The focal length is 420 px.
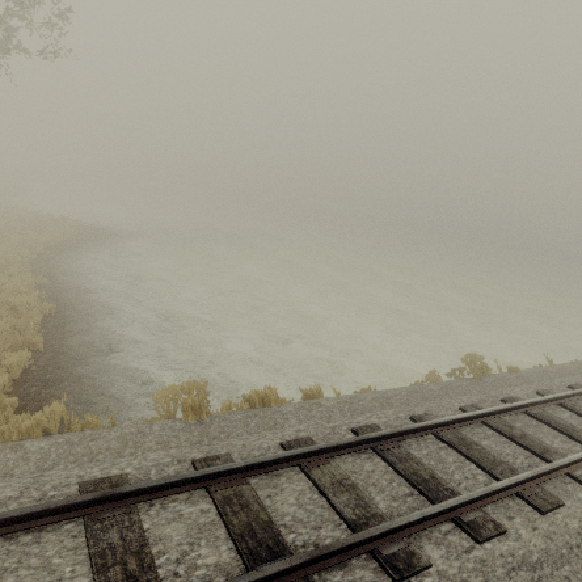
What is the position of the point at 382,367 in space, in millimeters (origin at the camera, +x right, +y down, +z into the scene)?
(2790, 2393, 12979)

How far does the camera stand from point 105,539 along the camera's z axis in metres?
4.12

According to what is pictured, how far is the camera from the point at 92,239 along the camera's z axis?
23.3 meters

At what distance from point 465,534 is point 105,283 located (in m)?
14.4

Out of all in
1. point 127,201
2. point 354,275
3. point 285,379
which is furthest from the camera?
point 127,201

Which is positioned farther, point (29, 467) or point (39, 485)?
point (29, 467)

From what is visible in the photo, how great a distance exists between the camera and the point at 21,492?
180 inches

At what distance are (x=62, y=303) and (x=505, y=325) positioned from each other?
65.6ft

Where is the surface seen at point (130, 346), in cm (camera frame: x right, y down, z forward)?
(-420, 146, 1069)

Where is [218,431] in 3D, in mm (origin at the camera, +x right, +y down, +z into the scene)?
(-1186, 2287, 6625)

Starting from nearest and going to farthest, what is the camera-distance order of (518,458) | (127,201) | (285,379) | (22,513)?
(22,513) → (518,458) → (285,379) → (127,201)

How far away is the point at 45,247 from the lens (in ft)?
63.7

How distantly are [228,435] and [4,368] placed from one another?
4.84 m

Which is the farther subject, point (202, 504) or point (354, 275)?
point (354, 275)

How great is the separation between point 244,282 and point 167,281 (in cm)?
389

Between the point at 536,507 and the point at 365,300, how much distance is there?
15682 millimetres

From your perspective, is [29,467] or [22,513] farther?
[29,467]

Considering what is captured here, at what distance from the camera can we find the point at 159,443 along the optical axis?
608cm

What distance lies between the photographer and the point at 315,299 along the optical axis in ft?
64.3

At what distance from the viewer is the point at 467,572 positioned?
463 cm

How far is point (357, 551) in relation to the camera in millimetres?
4517
